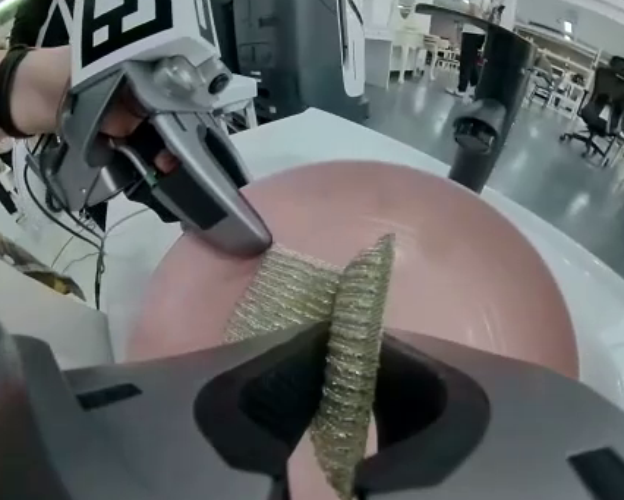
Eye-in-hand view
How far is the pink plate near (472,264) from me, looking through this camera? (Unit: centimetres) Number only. 12.1
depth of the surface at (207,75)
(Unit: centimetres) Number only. 11.3
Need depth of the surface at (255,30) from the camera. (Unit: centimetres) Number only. 77.3
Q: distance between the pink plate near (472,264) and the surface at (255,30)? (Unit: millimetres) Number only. 1324
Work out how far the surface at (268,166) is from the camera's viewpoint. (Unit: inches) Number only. 12.1
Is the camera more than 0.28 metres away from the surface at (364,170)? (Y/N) N
